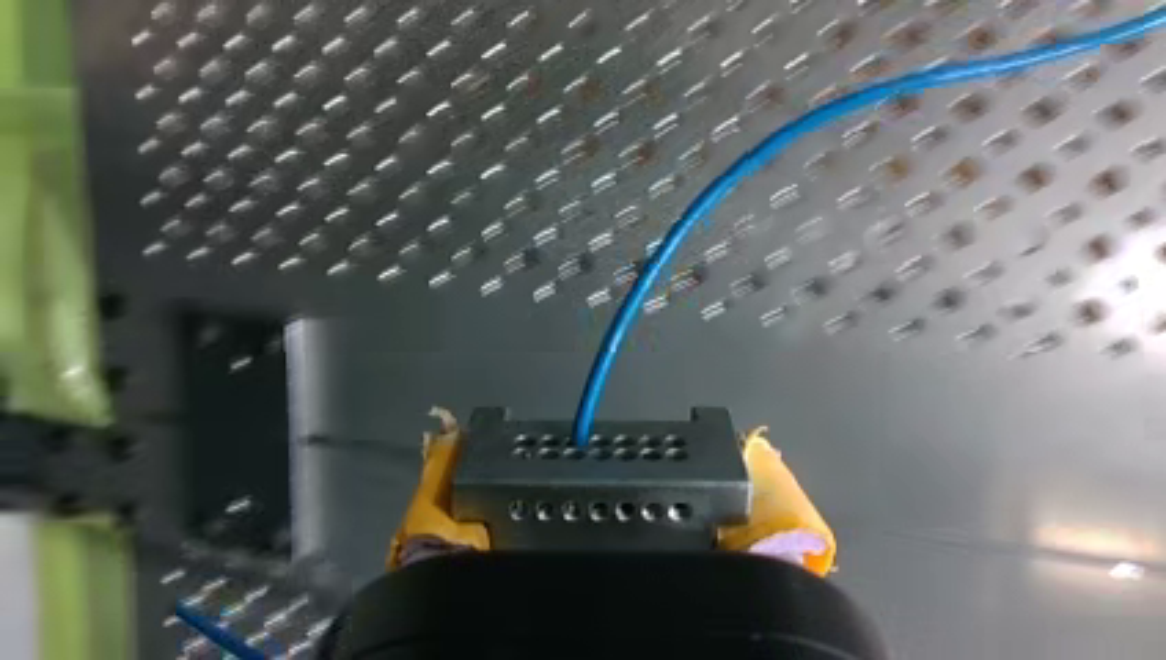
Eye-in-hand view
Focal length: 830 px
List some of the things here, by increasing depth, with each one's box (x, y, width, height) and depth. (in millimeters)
green tape: [0, 0, 113, 426], 341 mm
green tape: [36, 517, 99, 143], 362 mm

